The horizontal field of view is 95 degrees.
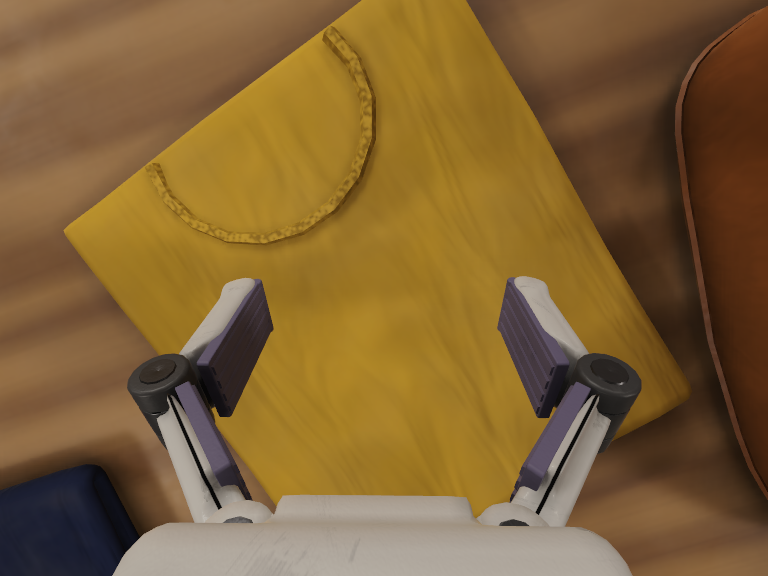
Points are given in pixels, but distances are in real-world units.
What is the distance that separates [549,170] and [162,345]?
0.213 metres

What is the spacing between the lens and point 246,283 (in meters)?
0.127

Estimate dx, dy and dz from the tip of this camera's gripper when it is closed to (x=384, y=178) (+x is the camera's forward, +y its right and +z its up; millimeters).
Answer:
(32, 0, 60)

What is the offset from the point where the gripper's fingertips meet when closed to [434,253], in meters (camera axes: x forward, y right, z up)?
(0.035, 0.025, 0.024)

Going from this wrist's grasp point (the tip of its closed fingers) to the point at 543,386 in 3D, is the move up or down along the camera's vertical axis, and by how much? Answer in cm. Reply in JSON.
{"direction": "down", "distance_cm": 2.1}

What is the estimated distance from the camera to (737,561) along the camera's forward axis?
0.219 metres

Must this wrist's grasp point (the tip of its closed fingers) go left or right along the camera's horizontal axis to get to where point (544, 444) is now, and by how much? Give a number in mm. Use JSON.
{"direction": "right", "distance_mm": 34}

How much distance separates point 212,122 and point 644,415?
0.857ft

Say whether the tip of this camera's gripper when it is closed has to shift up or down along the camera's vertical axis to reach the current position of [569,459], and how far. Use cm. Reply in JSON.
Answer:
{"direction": "down", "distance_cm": 2.9}

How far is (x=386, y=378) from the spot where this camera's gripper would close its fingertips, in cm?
6.0

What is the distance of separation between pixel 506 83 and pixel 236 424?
8.56 inches

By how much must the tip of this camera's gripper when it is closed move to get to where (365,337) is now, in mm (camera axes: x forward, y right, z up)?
(42, -9, -18)

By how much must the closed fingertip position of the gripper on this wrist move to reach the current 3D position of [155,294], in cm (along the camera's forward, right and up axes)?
(4.2, -11.6, 0.4)

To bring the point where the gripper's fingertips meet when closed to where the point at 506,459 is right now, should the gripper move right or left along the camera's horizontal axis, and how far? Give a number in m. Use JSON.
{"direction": "right", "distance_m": 0.065}

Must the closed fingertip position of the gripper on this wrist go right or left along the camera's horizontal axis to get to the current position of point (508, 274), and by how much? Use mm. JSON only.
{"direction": "right", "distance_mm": 61}

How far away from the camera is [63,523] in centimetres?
19.8

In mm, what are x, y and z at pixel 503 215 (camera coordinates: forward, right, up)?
(169, 58, 35)

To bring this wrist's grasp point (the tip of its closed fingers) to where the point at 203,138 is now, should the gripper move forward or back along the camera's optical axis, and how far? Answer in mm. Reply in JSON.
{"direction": "forward", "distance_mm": 30}

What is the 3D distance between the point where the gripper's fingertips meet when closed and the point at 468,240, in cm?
6.1

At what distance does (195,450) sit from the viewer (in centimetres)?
7.5
